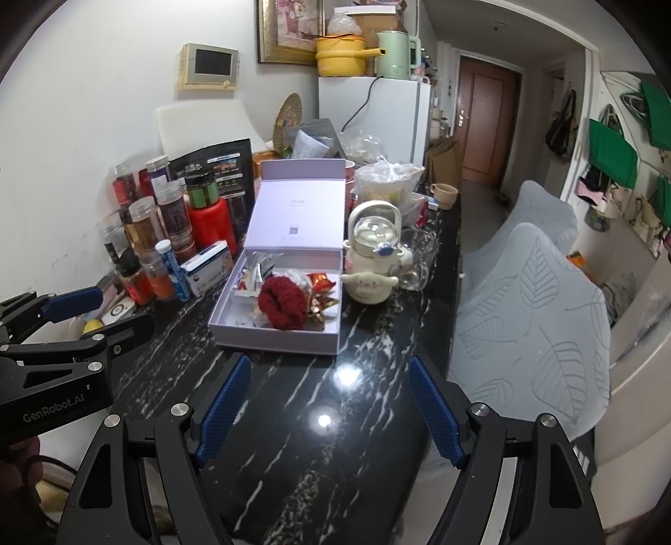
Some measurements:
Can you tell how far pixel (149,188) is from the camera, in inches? 20.4 in
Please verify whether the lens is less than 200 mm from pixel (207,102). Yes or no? no
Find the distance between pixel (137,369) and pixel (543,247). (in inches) 32.4 in
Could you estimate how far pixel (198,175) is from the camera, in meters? 0.464 m
